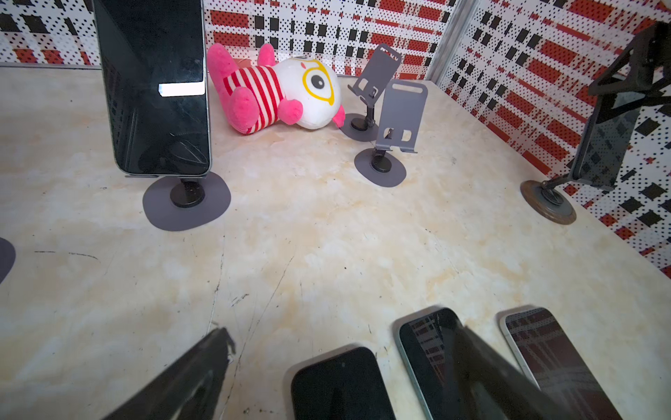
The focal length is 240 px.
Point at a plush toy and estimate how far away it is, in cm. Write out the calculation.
Pixel: (290, 91)
Edges: (216, 90), (337, 81)
Size in the image = sqrt((337 - 216)**2 + (90 - 81)**2) = 121 px
True size ~ 17.4 cm
Depth = focal length * true size / size in the image = 240 * 17.4 / 121 = 34.5 cm
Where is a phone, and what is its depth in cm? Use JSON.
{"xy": [152, 32], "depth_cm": 18.5}
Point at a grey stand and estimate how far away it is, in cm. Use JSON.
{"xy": [199, 210], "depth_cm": 25.9}
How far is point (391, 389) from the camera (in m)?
0.198
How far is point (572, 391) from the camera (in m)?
0.217
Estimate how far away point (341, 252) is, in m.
0.267
